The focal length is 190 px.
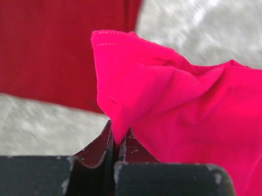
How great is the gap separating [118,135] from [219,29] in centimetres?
23.9

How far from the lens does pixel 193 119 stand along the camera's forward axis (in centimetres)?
21.8

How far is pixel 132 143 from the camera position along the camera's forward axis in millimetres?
98

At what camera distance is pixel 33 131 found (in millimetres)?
304

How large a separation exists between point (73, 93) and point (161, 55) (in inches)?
6.39

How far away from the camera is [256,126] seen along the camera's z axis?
227 mm

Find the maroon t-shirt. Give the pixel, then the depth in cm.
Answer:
(48, 40), 30.1 cm

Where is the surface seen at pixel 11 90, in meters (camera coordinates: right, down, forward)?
(-0.198, -0.013, 0.305)

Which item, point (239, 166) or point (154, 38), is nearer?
point (239, 166)

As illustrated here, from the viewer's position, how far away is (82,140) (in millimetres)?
286

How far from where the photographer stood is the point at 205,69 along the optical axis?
0.757ft

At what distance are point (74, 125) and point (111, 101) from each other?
0.185 meters

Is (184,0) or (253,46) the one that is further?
(184,0)

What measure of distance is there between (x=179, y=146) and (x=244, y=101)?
0.100 metres

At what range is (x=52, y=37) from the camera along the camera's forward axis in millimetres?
301

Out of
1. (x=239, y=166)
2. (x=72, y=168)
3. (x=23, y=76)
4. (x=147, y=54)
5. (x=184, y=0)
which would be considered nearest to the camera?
(x=72, y=168)

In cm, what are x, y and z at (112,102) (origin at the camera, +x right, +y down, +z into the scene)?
(-1.2, 0.3, 12.7)

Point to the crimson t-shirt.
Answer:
(191,97)

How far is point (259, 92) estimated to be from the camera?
232 mm
